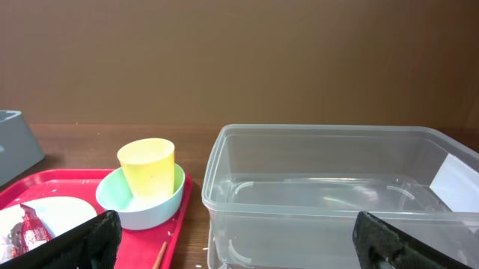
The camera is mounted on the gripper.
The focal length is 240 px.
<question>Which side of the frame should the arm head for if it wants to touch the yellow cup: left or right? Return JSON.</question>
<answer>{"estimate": "left"}</answer>
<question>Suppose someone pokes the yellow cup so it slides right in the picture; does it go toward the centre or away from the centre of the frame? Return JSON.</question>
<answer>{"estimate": "toward the centre"}</answer>
